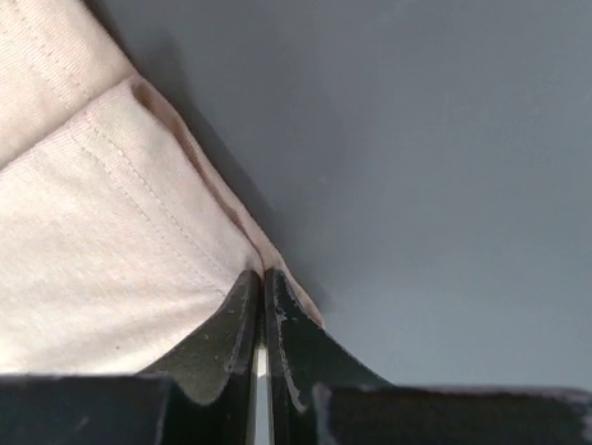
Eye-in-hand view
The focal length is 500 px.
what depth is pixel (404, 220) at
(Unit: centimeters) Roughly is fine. The depth is 14cm.
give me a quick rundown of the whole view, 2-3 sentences A piece of plain beige fabric with stitched lines lies folded on the left side. Black gripper fingers come in from the bottom and meet at the fabric's edge. The rest of the view is a bare, smooth grey surface.
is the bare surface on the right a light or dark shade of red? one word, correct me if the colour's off Grey
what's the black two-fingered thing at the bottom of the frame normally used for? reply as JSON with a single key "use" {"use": "gripping and holding objects"}
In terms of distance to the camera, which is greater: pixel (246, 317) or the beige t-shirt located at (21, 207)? The beige t-shirt located at (21, 207), by depth.
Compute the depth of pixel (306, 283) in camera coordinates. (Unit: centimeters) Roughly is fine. Pixel (306, 283) sits about 15cm away.
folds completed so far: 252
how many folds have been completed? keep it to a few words 252 folds
